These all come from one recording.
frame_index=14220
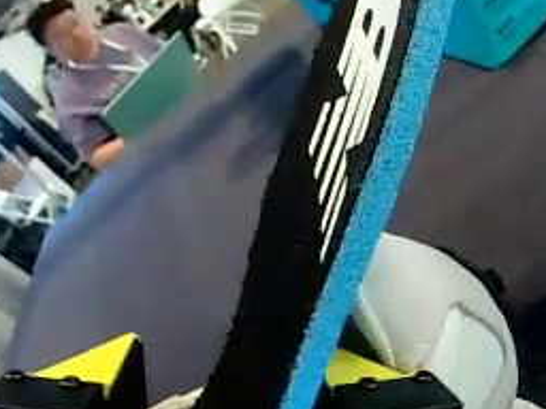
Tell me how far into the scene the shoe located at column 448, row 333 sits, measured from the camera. 10.0 cm
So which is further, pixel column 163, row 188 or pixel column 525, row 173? Pixel column 163, row 188
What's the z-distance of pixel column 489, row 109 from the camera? 26.4 cm
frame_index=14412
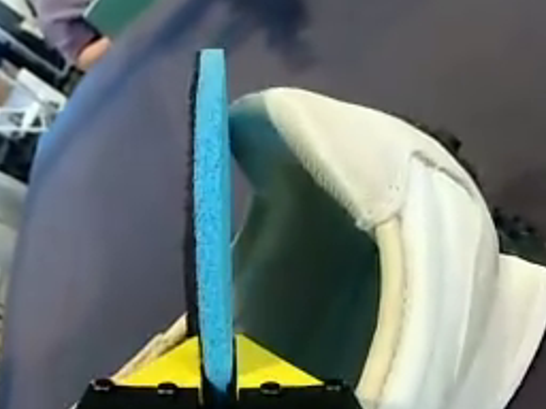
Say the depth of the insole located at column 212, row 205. 9.5 cm
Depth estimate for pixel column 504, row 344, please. 12.8 cm
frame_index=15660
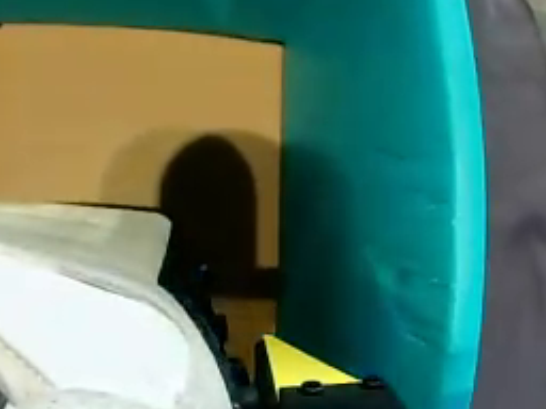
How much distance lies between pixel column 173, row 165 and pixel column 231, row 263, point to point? 5.3 cm
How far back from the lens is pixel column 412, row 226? 10.4 cm
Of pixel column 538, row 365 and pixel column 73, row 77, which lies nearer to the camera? Pixel column 73, row 77
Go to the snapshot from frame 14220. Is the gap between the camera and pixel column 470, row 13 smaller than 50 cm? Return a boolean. True
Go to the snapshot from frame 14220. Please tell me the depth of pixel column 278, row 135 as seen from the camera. 44.2 cm
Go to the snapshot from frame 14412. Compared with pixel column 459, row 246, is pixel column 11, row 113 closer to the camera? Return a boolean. False
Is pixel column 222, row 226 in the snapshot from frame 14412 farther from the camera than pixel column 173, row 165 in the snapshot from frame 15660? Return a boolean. False
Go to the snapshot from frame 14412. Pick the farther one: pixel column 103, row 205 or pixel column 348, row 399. Pixel column 103, row 205
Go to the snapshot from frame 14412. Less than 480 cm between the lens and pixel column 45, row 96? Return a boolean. True
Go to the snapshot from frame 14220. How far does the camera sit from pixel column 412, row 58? 6.0 cm
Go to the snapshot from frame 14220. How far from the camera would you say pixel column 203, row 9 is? 210.4 cm
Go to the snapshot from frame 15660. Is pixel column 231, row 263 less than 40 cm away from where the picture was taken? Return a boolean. True
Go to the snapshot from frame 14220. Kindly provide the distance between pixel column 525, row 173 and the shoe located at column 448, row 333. 15.6 cm
